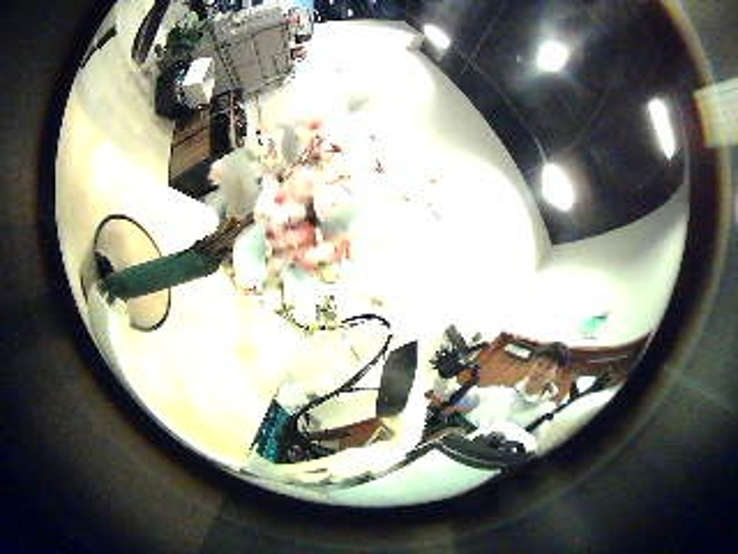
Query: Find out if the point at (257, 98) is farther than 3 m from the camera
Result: no
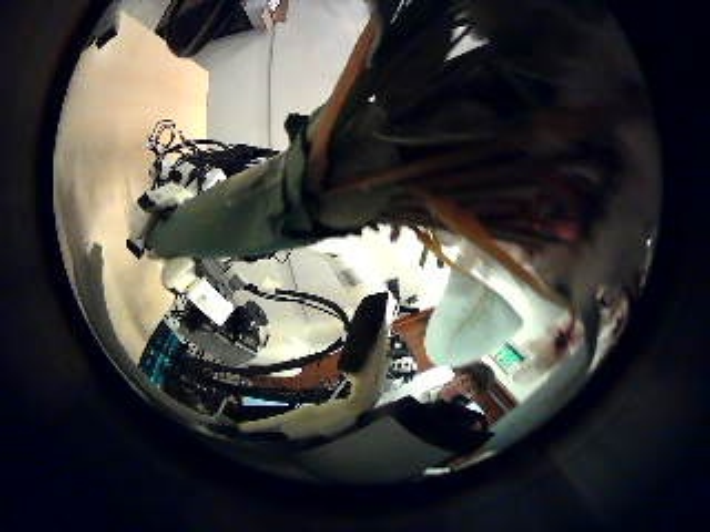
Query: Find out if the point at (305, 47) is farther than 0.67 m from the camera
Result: yes
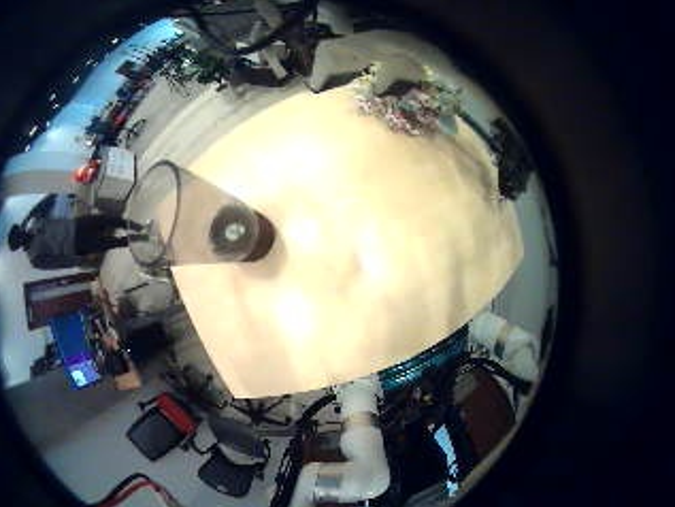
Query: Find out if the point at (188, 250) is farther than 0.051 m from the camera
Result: yes
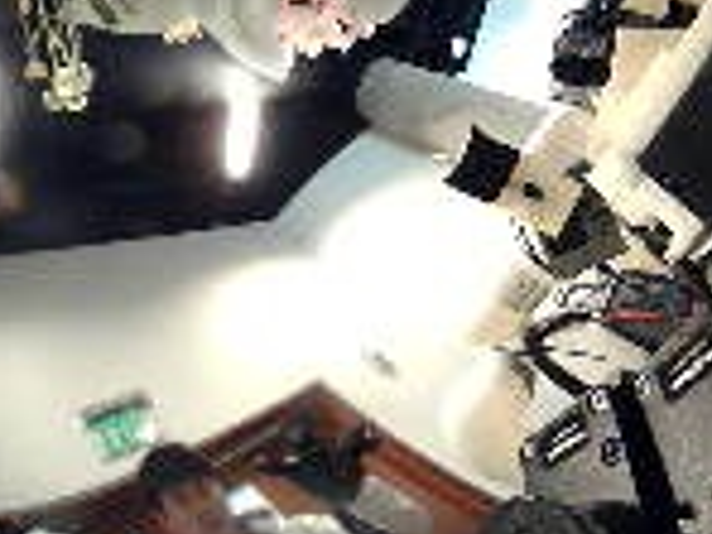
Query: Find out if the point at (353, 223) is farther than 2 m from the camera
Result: yes
